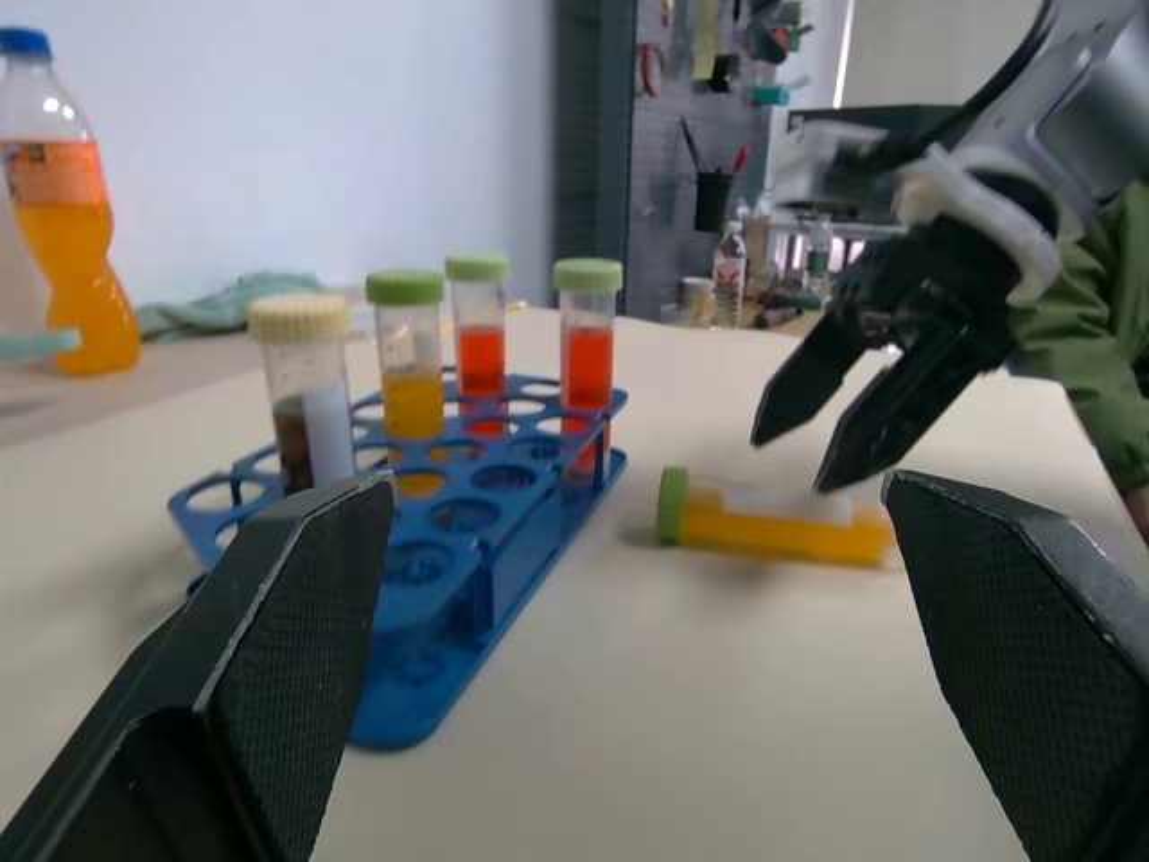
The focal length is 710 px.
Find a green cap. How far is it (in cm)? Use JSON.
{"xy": [577, 273], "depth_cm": 35.1}
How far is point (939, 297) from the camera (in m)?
0.270
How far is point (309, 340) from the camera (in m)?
0.243
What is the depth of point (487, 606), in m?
0.250
